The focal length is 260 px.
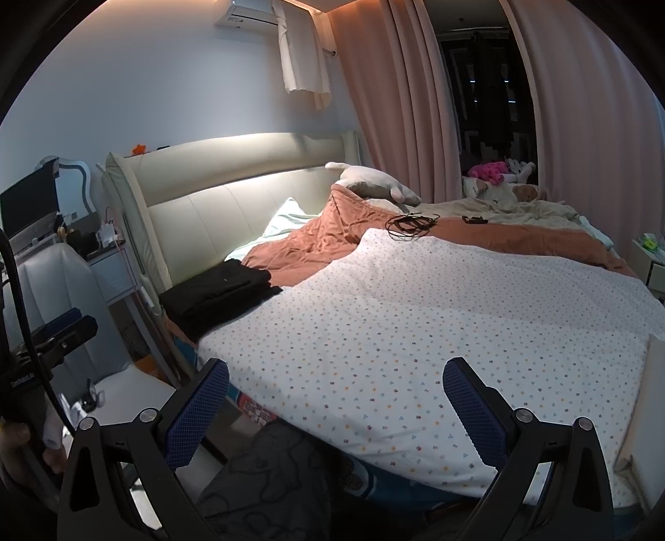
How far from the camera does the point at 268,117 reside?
1.520m

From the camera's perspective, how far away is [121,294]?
2.237 feet

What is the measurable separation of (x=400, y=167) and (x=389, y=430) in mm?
1923

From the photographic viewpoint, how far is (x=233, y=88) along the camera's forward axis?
1276 mm

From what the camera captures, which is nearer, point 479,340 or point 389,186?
point 479,340

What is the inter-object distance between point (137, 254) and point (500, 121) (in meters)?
2.566

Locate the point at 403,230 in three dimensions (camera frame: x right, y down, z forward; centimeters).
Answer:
(31.7, -18.1, 112.3)

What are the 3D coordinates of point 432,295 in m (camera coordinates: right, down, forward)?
(0.275, 0.067, 0.673)

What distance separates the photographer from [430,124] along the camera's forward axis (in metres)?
1.566

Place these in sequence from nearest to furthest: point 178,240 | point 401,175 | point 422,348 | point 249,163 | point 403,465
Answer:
point 403,465 < point 422,348 < point 178,240 < point 249,163 < point 401,175

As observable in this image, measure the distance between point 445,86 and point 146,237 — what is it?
6.616 feet

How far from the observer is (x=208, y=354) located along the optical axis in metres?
0.591

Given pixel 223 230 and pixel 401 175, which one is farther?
pixel 401 175

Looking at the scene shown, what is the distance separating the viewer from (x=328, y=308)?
69.1cm

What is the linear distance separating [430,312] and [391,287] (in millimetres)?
189

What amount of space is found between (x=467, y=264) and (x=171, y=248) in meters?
1.197

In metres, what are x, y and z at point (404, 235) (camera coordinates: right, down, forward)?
(0.313, -0.156, 1.092)

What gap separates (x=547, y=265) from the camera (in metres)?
0.695

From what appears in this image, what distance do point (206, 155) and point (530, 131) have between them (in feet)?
7.367

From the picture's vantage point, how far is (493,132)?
63.64 inches

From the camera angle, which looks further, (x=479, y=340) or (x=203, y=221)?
(x=203, y=221)

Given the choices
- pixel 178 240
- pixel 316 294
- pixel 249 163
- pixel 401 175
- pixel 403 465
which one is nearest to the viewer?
pixel 403 465

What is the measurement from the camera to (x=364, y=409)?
37.7 centimetres
